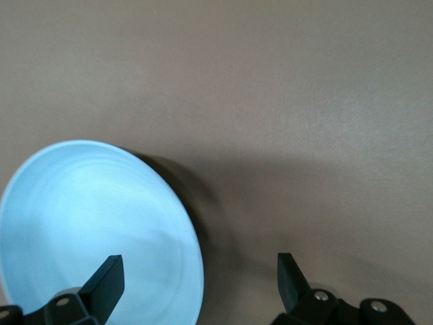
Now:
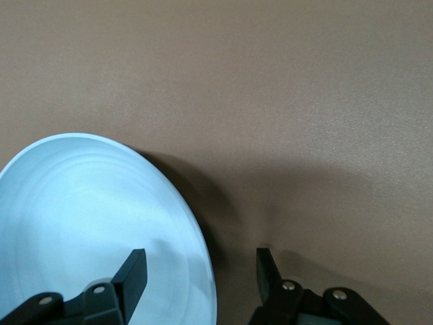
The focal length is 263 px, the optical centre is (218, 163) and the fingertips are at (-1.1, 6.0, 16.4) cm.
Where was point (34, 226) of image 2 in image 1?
[45, 218]
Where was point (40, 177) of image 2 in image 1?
[50, 177]
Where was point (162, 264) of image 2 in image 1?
[158, 248]
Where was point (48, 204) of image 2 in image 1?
[56, 200]
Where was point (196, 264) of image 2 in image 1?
[187, 247]
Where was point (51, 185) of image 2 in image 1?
[59, 184]
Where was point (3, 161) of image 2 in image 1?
[13, 166]
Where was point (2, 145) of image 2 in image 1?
[10, 148]
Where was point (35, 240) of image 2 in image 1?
[45, 230]
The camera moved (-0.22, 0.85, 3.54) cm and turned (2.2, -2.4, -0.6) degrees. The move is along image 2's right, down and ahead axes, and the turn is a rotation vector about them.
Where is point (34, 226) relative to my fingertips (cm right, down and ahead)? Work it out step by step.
Same point in image 1: (45, 218)
Lens distortion: small
Without the rotation = (45, 218) rotated by (-2.2, 2.4, 0.6) degrees = (58, 225)
Shift in x = 58 − 34 = 24 px
Pixels from centre = 58 − 218 = -160 px
Depth = (focal length × move right − pixels from centre × move ahead) / shift = (263 × (-0.22) − (-160) × 3.54) / 24 = (-57.86 − (-566.4)) / 24 = 508.54 / 24 = 21.2 cm
Right of the camera ≈ -15.0 cm
Down from the camera ≈ 5.1 cm
Offset = (right, down, depth) − fingertips = (-15.0, 5.1, 21.2) − (-1.1, 6.0, 16.4) = (-13.9, -0.9, 4.8) cm
Is that point where the fingertips would close? no
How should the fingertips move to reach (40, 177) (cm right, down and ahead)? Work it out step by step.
Same point in image 1: (50, 177)
Lens distortion: small
Without the rotation = (50, 177) rotated by (-2.2, 2.4, 0.6) degrees = (65, 185)
Shift in x = 65 − 40 = 25 px
Pixels from centre = 65 − 218 = -153 px
Depth = (focal length × move right − pixels from centre × move ahead) / shift = (263 × (-0.22) − (-153) × 3.54) / 25 = (-57.86 − (-541.62)) / 25 = 483.76 / 25 = 19.4 cm
Right of the camera ≈ -13.3 cm
Down from the camera ≈ 1.1 cm
Offset = (right, down, depth) − fingertips = (-13.3, 1.1, 19.4) − (-1.1, 6.0, 16.4) = (-12.2, -4.9, 3.0) cm
Is that point where the fingertips would close? no
